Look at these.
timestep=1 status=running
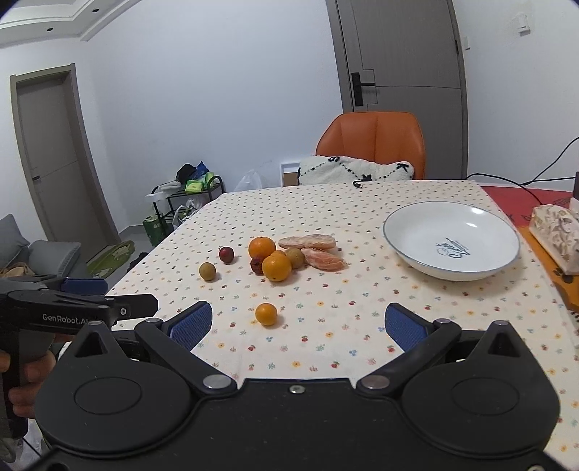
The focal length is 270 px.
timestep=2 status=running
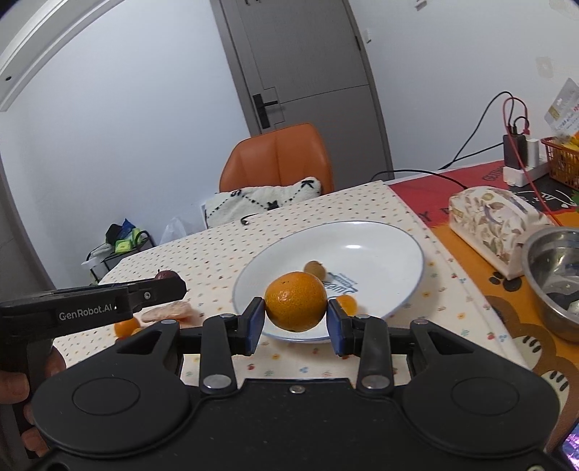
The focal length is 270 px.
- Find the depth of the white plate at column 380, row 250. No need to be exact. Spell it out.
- Thirty-two centimetres
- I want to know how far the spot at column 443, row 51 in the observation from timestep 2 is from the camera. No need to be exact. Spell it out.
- Seventy-four centimetres
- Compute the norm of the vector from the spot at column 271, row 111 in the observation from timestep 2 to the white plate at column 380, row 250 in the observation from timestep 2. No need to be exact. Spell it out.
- One hundred fifty-nine centimetres
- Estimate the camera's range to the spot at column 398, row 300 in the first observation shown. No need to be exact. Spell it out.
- Thirty centimetres
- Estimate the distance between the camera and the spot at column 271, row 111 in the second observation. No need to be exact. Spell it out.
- One hundred sixty-three centimetres
